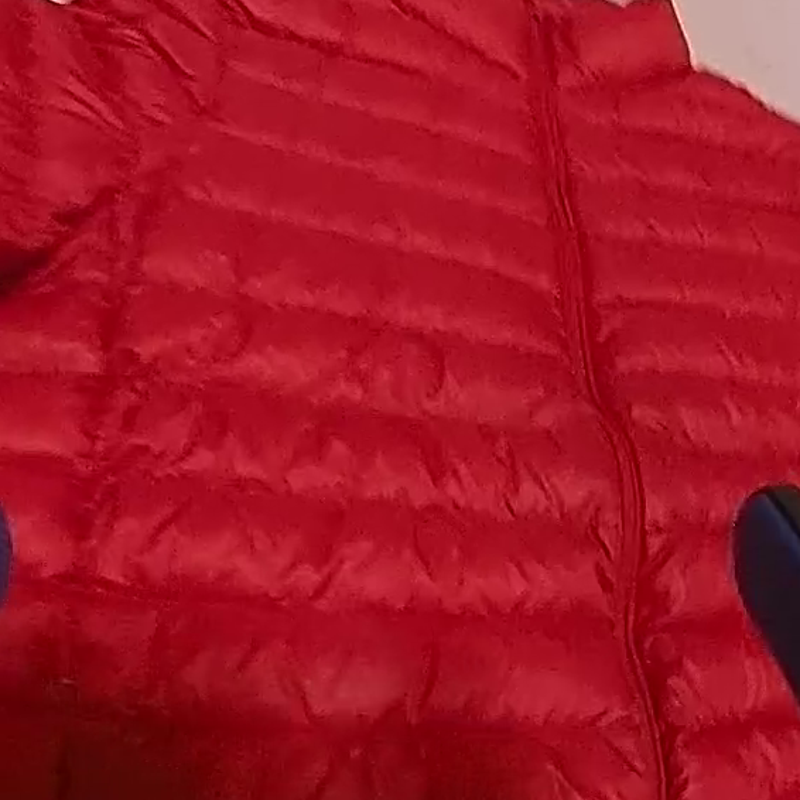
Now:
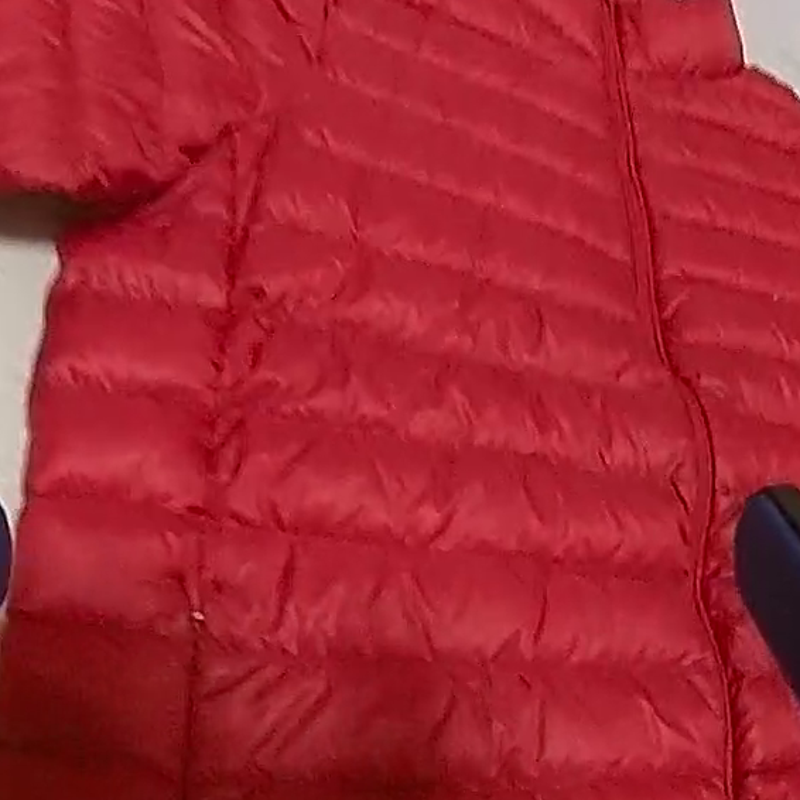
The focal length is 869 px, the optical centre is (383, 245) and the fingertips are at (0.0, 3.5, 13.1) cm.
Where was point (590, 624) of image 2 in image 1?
[489, 684]
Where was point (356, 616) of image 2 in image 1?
[227, 683]
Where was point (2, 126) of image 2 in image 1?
out of view
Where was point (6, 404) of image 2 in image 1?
out of view
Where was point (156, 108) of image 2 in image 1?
[28, 179]
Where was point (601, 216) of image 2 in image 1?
[522, 244]
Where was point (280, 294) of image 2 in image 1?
[154, 357]
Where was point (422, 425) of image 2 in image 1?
[302, 482]
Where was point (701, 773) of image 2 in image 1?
out of view
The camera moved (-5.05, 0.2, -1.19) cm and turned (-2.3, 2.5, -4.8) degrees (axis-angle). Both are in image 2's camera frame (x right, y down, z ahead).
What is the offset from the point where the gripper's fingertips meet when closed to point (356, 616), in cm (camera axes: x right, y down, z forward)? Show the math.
Same point in image 1: (227, 683)
Lens distortion: too large to triangulate
Estimated depth ≈ 21.5 cm
Right of the camera ≈ -0.7 cm
Down from the camera ≈ 9.8 cm
Offset = (right, down, depth) - fingertips = (-0.7, 9.8, 21.5) - (0.0, 3.5, 13.1) = (-0.7, 6.3, 8.4) cm
If I closed now, would that point be between the fingertips? no
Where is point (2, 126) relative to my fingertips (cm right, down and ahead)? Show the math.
Same point in image 1: out of view, so can't triangulate
Estimated depth ≈ 23.8 cm
Right of the camera ≈ -11.3 cm
Down from the camera ≈ -3.5 cm
Offset = (right, down, depth) - fingertips = (-11.3, -3.5, 23.8) - (0.0, 3.5, 13.1) = (-11.3, -7.0, 10.7) cm
If I closed now, would that point be between the fingertips? no
